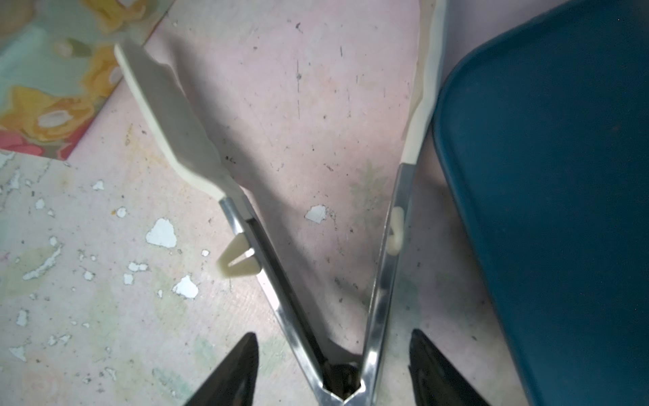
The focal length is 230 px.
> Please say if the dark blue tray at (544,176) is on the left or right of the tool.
right
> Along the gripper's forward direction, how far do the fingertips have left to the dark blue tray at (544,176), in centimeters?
4.5
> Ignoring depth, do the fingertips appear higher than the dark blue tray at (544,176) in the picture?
no
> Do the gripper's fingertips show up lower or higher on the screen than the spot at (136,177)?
lower
